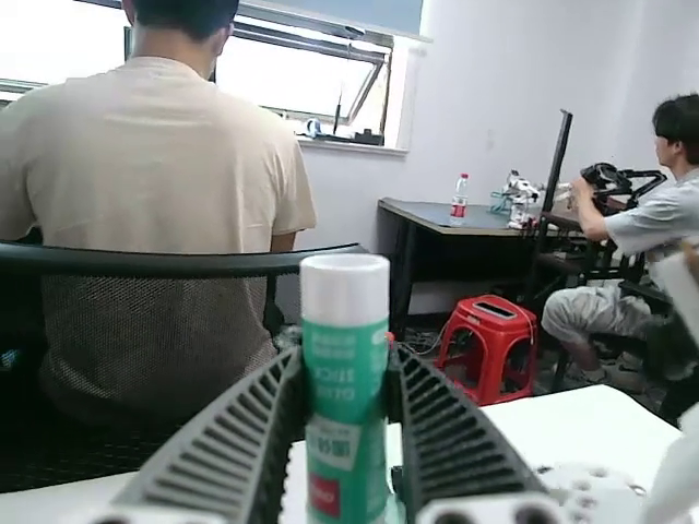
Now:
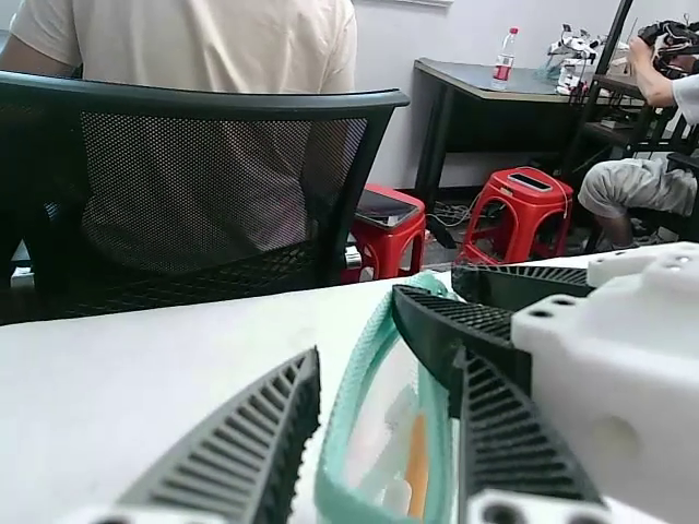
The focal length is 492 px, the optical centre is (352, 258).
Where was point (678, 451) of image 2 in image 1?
out of view
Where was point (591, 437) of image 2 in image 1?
out of view
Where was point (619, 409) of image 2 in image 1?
out of view
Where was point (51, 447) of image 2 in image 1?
out of view
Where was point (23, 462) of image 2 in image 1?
out of view
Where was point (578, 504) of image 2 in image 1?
on the gripper
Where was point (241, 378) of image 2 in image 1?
out of view
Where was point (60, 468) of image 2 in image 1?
out of view
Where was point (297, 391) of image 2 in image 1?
on the gripper
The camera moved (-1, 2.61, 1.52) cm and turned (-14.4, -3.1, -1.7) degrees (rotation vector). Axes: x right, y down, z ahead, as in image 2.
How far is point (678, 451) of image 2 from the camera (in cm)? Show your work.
Same point in image 1: out of view, so can't triangulate
Estimated depth ≈ 8.7 cm
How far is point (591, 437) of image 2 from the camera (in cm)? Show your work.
Same point in image 1: out of view, so can't triangulate
Estimated depth ≈ 9.7 cm
